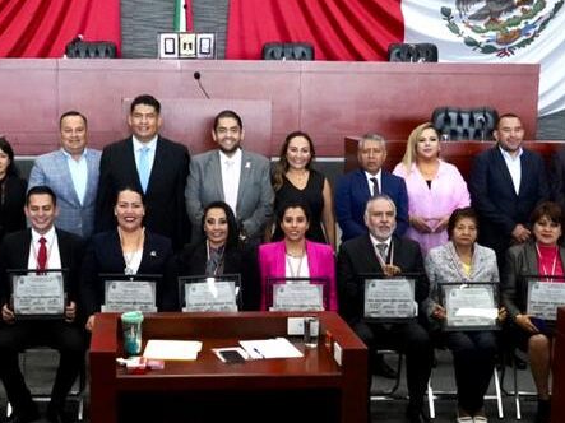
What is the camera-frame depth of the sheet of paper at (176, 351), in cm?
382.8
